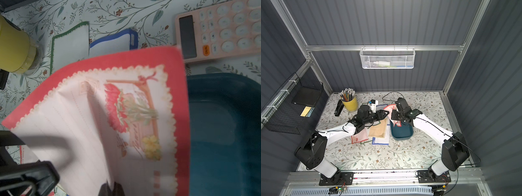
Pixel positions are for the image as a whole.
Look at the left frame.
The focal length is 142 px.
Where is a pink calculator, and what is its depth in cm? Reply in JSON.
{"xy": [232, 26], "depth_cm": 21.7}
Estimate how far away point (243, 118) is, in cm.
19.7
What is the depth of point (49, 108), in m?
0.10
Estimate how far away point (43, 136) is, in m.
0.11
